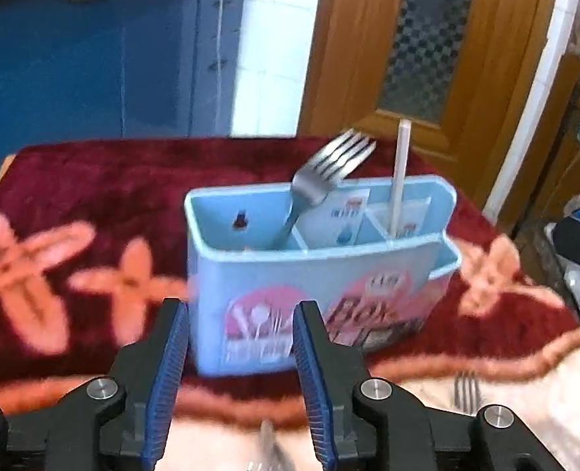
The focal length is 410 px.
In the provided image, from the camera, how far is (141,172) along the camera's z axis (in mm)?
424

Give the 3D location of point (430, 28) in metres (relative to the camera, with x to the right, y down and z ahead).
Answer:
(0.520, -0.721, 1.268)

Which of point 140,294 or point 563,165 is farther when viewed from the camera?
point 563,165

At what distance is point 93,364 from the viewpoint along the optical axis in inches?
9.61

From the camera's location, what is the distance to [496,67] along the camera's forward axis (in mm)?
1290

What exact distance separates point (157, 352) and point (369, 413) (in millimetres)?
49

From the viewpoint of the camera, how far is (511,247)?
439 mm

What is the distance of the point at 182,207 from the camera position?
1.283 ft

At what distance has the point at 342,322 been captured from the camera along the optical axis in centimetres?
25.9

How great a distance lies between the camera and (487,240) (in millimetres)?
435

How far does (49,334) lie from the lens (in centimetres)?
25.1

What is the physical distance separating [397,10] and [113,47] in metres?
0.97

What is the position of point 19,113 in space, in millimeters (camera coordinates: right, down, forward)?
(-494, -221, 611)

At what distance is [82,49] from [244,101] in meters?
1.02

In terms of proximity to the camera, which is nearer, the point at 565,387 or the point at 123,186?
the point at 565,387

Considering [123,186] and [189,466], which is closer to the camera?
[189,466]

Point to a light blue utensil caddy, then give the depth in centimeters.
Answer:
(319, 274), 22.0 centimeters

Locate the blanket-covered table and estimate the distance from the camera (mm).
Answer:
[40,229], 324 mm

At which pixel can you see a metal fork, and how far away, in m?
(319,175), 0.250 m

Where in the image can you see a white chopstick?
[399,175]

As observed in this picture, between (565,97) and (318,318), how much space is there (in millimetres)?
1396
